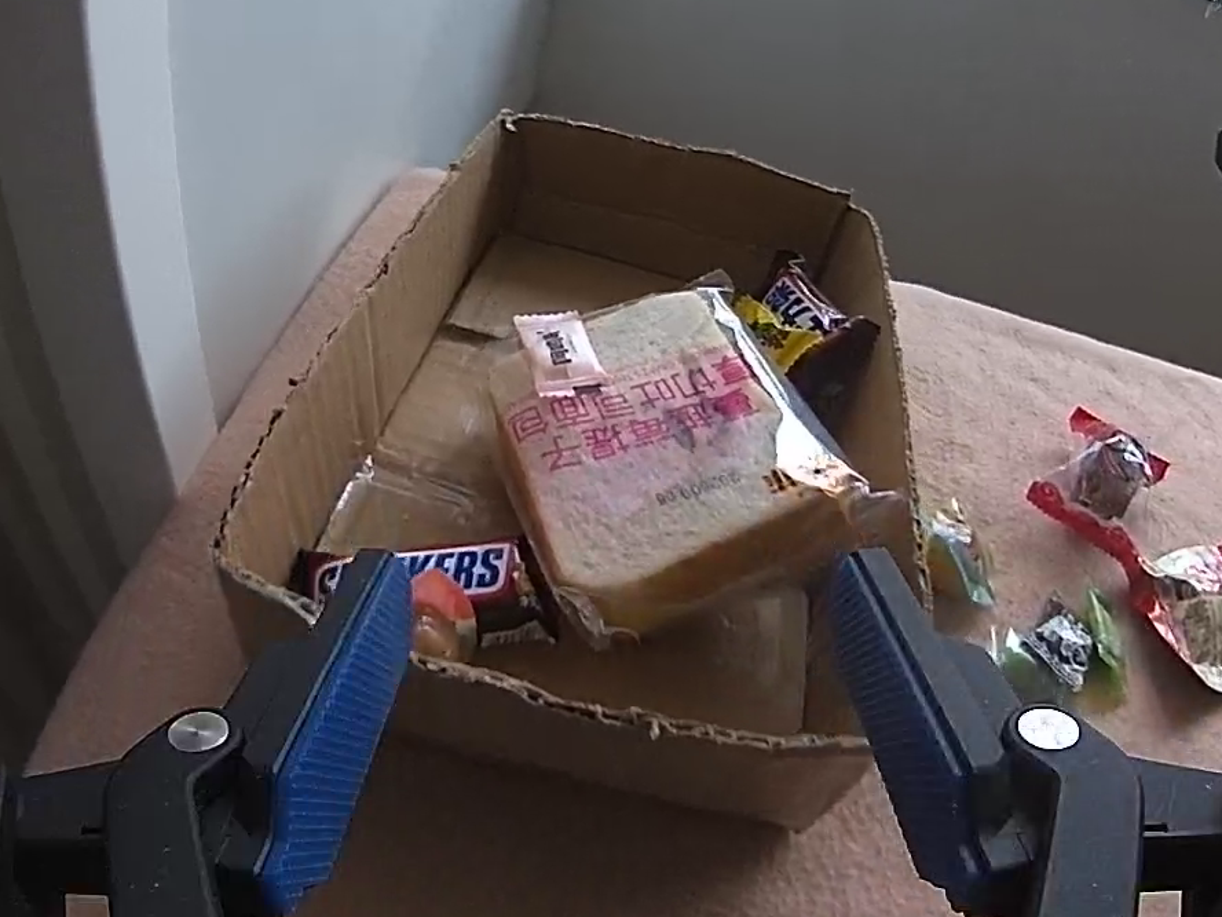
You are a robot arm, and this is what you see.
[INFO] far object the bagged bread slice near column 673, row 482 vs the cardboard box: the cardboard box
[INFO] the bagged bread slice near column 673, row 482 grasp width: 85mm
